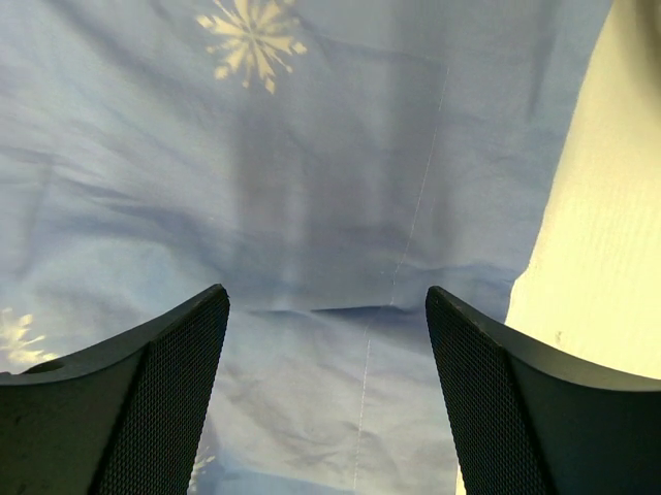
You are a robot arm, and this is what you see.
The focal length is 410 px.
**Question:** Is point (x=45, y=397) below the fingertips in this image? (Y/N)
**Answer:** Y

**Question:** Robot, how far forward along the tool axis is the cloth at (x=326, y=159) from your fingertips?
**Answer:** ~2.1 in

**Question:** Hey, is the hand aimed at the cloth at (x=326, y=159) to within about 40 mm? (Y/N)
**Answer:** Y

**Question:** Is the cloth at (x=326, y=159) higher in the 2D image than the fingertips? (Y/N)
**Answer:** Y

